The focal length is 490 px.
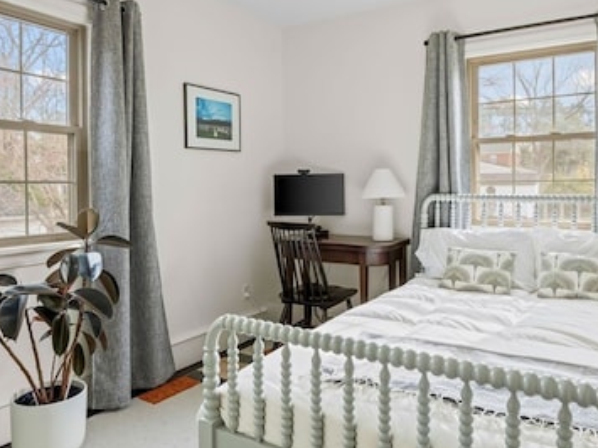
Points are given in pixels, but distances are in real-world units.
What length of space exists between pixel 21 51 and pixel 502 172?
3.02 m

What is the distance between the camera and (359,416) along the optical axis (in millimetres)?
1380

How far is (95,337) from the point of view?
234cm

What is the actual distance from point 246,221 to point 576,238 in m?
2.38

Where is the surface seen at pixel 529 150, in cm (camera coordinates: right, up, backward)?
(160, 51, -324)

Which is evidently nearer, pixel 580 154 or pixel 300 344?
pixel 300 344

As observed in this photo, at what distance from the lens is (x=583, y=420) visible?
1205mm

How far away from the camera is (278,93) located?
4.23 m

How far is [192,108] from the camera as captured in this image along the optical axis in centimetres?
338

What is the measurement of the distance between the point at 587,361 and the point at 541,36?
2.27 m

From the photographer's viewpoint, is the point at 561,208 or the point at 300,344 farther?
the point at 561,208

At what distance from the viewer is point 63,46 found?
275cm

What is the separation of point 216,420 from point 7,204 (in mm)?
1680

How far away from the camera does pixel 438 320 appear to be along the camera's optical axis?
2.17 metres

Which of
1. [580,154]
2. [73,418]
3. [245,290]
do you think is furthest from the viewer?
[245,290]

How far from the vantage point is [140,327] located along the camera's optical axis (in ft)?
9.72

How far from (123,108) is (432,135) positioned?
199cm

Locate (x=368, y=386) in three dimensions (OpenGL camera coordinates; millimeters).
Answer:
(210, -476, -1460)

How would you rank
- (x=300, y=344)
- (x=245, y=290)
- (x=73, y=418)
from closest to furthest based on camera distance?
(x=300, y=344) < (x=73, y=418) < (x=245, y=290)

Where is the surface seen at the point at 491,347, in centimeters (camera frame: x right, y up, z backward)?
(72, -46, -180)

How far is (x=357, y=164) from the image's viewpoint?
3.88m

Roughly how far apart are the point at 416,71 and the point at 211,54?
151cm

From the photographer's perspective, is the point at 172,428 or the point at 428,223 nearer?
the point at 172,428
